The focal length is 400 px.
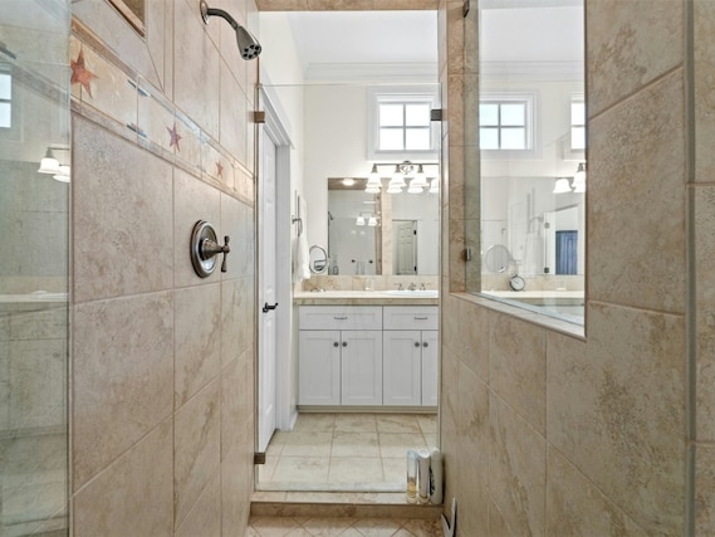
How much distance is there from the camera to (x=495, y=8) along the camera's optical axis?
148 centimetres

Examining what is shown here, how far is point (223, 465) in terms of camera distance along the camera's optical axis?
1.34m

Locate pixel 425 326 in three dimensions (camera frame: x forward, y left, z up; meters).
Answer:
(2.87, -0.49, -0.42)

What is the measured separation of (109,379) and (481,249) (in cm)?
135

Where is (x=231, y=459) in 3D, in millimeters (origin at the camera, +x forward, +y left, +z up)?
(1449, 464, -704)

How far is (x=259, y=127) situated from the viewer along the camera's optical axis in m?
1.83

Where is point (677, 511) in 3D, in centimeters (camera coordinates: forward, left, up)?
(49, -39, -30)

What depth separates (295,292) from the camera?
9.17ft

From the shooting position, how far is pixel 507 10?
140 cm

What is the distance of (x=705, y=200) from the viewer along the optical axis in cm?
46

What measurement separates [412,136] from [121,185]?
280 centimetres

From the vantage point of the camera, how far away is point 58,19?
1.69 feet

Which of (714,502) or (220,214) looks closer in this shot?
(714,502)

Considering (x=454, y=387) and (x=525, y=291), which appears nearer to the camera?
(x=525, y=291)

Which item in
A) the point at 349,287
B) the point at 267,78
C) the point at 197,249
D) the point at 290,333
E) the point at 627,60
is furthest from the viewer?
the point at 349,287

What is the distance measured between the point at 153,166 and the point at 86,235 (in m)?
0.28

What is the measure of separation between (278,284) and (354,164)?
1.26m

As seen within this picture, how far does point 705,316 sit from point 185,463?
1097mm

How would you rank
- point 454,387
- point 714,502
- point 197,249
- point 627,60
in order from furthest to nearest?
point 454,387 > point 197,249 > point 627,60 > point 714,502

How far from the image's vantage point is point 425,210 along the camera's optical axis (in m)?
3.13

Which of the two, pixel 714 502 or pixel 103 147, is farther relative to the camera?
pixel 103 147

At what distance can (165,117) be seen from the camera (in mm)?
893

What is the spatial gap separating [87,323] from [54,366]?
4.3 inches
